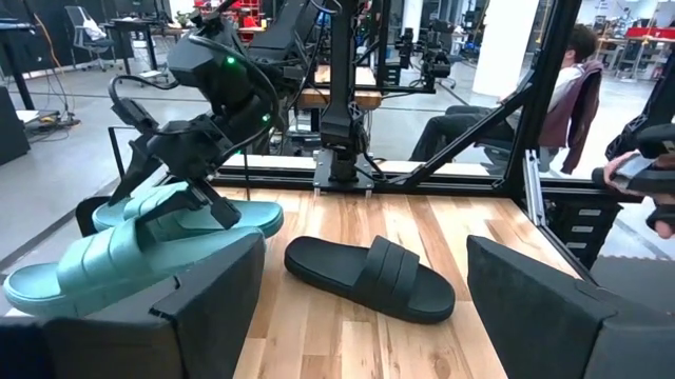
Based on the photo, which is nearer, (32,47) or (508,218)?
(508,218)

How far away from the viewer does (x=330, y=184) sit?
717mm

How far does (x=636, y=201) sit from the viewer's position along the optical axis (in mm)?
731

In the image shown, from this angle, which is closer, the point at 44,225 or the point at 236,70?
the point at 236,70

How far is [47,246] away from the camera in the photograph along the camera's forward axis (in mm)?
1826

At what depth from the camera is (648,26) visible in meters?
4.527

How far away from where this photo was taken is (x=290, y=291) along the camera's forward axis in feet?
1.533

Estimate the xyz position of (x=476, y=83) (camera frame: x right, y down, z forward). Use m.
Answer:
(1.923, -1.532, 4.790)

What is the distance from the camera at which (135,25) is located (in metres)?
4.955

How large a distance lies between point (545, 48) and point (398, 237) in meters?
0.420

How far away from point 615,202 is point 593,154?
8.917 ft

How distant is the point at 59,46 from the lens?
4285 mm

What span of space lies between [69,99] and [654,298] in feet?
19.580

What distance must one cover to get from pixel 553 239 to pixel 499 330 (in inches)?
24.11

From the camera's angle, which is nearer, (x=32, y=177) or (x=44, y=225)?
(x=44, y=225)

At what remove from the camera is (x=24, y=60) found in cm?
337.4

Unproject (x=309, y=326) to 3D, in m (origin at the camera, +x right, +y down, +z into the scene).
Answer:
(-0.037, 0.164, 0.414)

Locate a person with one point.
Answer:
[558,88]
